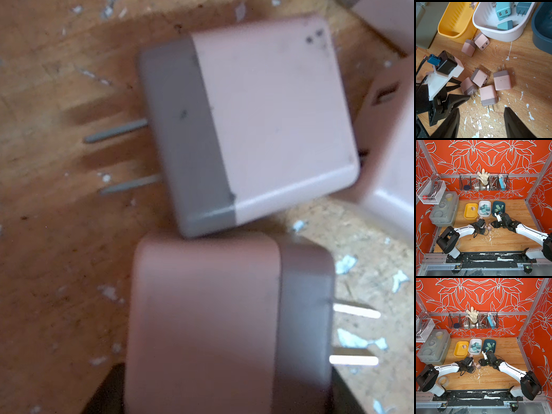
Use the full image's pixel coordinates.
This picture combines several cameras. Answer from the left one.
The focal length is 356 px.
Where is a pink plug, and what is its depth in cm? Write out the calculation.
Pixel: (227, 339)
Edge pixels: (128, 331), (330, 338)
Span in the image = sqrt((330 - 128)^2 + (338 - 331)^2) = 202 px
True span ≈ 4.5 cm
Depth = focal length * true span / span in the image = 356 * 4.5 / 202 = 7.9 cm
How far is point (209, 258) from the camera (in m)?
0.079
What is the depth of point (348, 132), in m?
0.081
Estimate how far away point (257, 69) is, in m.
0.078
